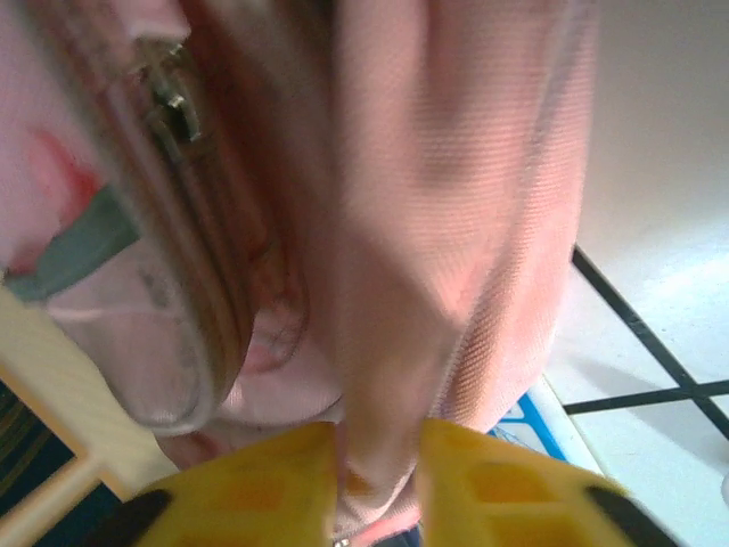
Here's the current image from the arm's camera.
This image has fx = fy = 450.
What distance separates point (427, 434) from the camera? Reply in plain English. About 8.3 cm.
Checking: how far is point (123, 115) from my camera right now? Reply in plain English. That's 8.8 cm.
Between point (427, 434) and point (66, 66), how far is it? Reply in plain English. About 9.6 cm, straight-line.
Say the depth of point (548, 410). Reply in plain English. The camera is 13.9 cm from point (548, 410).
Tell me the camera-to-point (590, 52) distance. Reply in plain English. 7.7 cm from the camera.
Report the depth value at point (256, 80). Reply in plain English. Roughly 9.5 cm from the viewpoint.
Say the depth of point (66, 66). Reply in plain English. Close to 8.4 cm.
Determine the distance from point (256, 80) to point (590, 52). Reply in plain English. About 6.5 cm.
